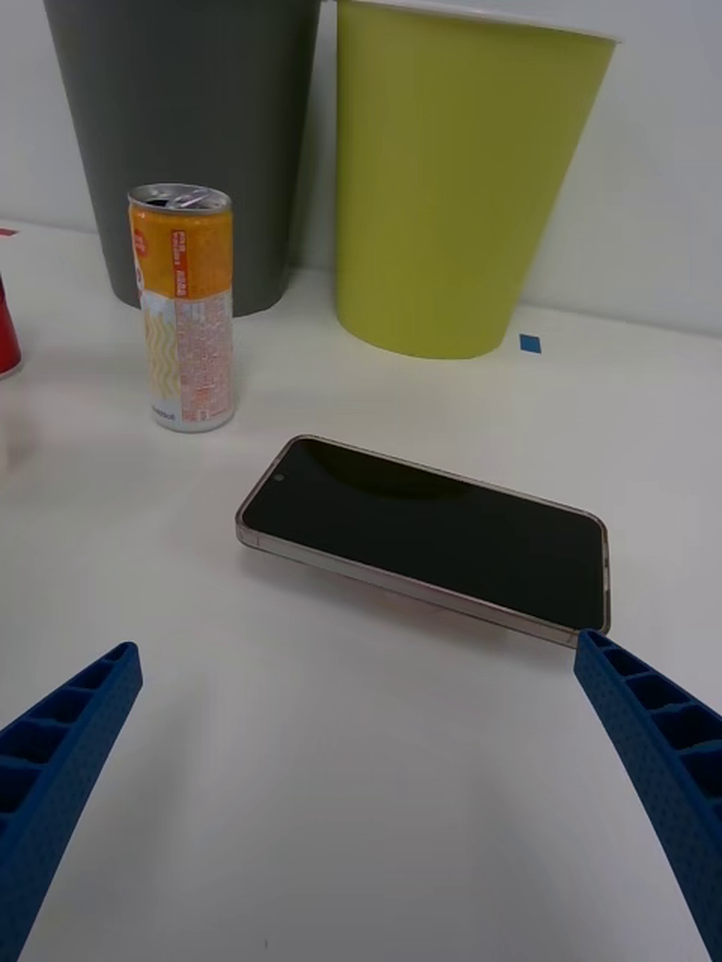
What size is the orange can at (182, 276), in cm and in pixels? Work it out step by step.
True size ≈ 13.9 cm
Edge pixels: (179, 184), (189, 432)
Apparent size = √((189 − 179)² + (432 − 184)²) = 248 px
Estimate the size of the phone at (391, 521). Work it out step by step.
True size ≈ 16.2 cm
Edge pixels: (259, 481), (609, 589)
Apparent size = √((609 − 259)² + (589 − 481)²) = 366 px
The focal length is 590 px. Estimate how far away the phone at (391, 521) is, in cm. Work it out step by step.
Distance from the camera = focal length × true size ÷ apparent size = 590 × 16.2 ÷ 366 = 26.1 cm
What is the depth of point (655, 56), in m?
0.484
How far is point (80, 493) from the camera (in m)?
0.313
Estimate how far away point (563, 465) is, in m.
0.390
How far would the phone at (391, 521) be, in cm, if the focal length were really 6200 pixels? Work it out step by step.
Distance from the camera = focal length × true size ÷ apparent size = 6200 × 16.2 ÷ 366 = 274.4 cm
